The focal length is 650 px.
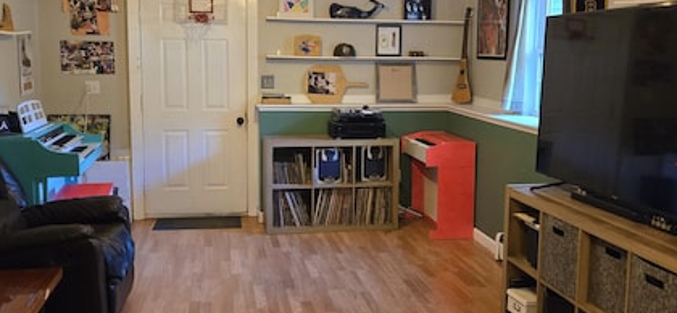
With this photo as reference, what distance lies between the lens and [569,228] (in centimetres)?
278

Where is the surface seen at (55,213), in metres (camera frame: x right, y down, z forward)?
(-1.55, 0.31, 3.56)

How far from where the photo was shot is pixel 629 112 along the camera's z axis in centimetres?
259

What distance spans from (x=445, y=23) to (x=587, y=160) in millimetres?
2814

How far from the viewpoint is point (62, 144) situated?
4.26 metres

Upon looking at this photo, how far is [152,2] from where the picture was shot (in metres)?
5.06

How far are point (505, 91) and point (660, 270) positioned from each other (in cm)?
247

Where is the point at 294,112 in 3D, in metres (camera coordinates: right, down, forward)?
(-0.36, -0.36, 5.24)

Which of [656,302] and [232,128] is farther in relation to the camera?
[232,128]

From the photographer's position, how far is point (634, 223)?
8.53 ft

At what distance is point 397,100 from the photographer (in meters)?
5.50

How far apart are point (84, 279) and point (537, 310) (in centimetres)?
211

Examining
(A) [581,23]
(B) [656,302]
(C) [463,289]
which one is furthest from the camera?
(C) [463,289]

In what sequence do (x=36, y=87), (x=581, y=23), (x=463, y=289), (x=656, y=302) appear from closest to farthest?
(x=656, y=302)
(x=581, y=23)
(x=463, y=289)
(x=36, y=87)

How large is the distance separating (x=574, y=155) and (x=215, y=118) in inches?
124

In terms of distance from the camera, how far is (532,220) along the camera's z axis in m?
3.18

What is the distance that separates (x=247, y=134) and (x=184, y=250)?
48.1 inches

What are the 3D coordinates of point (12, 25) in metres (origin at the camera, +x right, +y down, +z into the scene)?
(-2.13, -0.86, 4.18)

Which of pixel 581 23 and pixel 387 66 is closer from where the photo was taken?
pixel 581 23

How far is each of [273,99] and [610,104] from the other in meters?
3.03

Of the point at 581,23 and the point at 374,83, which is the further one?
the point at 374,83

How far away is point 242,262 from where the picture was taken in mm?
4312

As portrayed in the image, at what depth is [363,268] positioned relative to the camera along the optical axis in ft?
13.9
